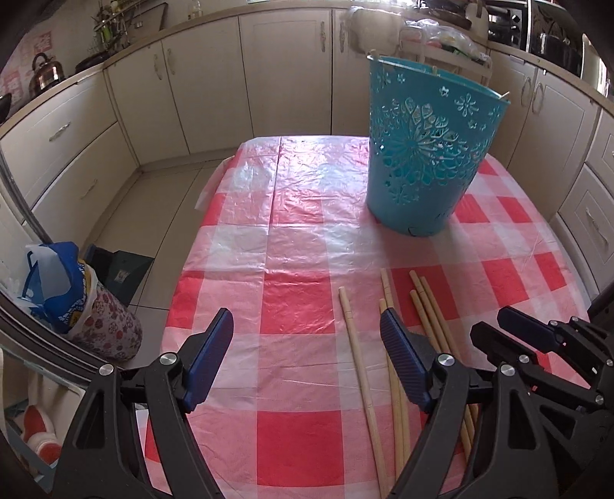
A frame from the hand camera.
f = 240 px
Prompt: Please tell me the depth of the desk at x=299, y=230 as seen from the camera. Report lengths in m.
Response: 0.230 m.

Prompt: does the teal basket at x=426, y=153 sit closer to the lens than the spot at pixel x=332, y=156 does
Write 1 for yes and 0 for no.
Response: 1

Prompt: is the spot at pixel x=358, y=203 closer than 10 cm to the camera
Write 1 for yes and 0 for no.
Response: 0

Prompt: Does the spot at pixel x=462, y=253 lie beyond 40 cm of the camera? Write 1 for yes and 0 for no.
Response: 0

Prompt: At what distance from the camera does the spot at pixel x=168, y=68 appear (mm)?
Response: 691 mm.

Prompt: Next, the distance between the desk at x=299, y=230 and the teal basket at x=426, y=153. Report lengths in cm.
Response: 13.6 cm.

